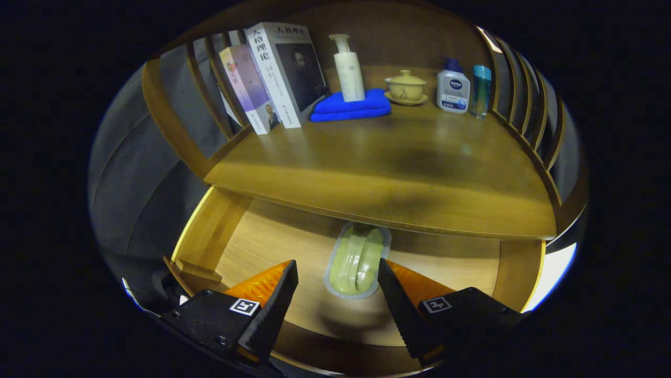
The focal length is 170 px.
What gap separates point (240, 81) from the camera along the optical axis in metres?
0.18

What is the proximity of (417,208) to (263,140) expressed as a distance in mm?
273

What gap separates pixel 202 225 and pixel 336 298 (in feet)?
0.87

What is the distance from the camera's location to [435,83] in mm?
250

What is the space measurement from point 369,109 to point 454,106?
0.17 m

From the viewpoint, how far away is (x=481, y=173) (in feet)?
0.47

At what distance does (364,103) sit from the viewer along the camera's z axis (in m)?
0.24

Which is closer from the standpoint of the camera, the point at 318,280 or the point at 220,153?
the point at 318,280

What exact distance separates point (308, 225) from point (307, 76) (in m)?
0.32

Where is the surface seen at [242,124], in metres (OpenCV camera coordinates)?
(-0.203, -0.170, 0.288)

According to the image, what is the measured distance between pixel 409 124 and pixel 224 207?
363 mm

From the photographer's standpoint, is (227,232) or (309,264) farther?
(227,232)

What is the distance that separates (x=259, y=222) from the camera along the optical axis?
1.009 feet

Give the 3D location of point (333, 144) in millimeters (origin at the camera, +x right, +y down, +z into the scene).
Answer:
(-8, -77, 217)

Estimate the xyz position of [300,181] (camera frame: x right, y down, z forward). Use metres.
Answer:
(-0.043, -0.018, 0.183)

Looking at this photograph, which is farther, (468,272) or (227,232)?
(227,232)

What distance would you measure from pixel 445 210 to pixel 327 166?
0.13 metres

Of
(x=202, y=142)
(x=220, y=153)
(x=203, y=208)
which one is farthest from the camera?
(x=202, y=142)

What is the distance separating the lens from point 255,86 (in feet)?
0.69

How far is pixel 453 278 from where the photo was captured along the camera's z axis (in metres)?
0.18

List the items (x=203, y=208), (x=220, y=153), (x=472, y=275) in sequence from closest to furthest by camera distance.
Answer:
1. (x=472, y=275)
2. (x=203, y=208)
3. (x=220, y=153)

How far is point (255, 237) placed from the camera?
11.35 inches

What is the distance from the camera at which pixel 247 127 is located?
0.30m
